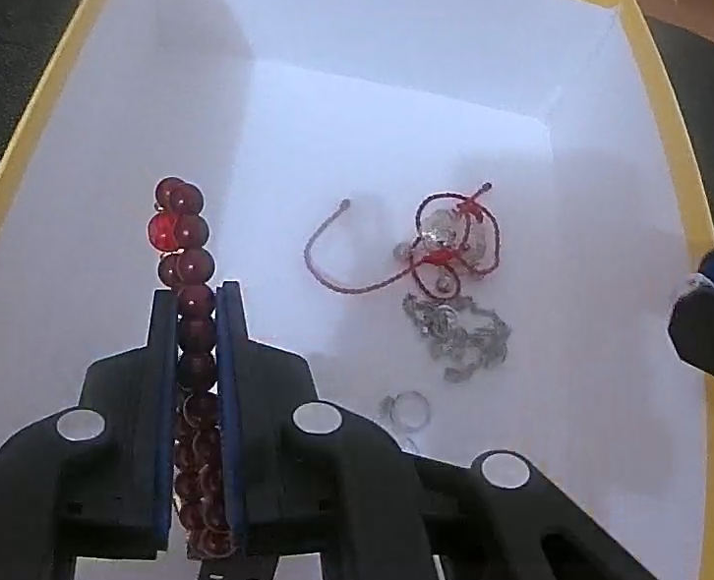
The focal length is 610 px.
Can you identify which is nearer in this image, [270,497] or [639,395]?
[270,497]

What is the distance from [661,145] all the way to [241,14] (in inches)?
8.41

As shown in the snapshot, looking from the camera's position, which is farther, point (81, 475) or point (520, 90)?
point (520, 90)

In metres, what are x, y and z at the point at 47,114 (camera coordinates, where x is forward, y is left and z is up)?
(0.162, 0.095, 0.053)

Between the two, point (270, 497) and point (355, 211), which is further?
point (355, 211)

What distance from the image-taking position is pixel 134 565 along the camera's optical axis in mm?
202

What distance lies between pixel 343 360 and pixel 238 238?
0.236 ft

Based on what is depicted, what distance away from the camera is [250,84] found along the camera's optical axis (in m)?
0.301

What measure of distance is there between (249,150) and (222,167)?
17 mm

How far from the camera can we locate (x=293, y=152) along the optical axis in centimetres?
29.1

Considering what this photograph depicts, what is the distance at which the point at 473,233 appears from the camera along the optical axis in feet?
0.979

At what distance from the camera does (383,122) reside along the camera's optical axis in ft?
1.025

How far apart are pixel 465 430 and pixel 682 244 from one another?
0.117m

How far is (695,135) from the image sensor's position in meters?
0.390

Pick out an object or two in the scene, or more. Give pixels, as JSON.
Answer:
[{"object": "silver chain", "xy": [461, 343]}, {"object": "dark red bead bracelet", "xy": [182, 251]}, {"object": "ring", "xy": [405, 410]}, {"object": "red cord bracelet", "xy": [450, 240]}]

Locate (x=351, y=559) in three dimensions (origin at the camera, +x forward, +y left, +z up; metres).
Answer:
(0.064, -0.001, -0.031)

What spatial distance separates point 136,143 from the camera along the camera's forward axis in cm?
26.9

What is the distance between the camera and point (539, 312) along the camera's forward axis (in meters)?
0.292
